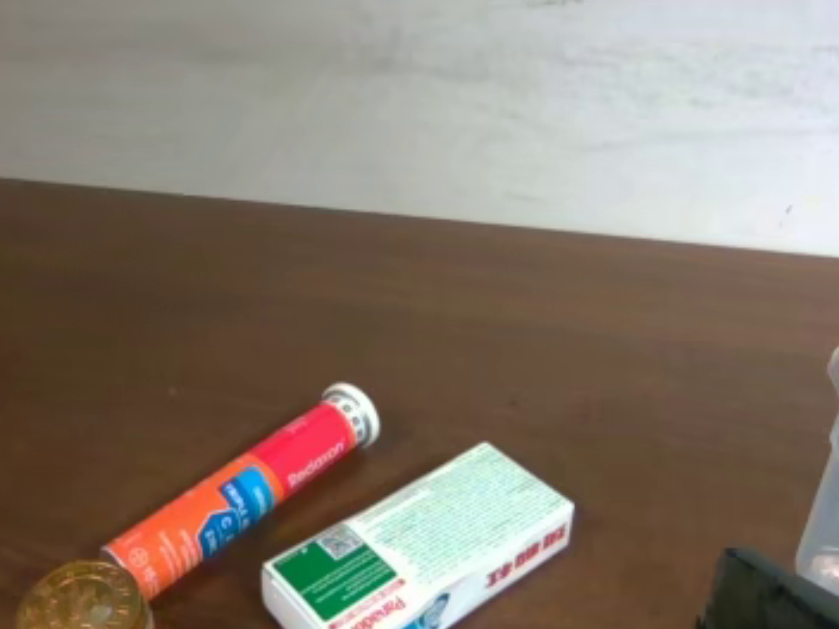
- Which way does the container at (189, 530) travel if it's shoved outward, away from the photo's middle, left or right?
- Left
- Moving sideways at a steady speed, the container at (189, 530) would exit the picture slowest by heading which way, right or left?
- Right
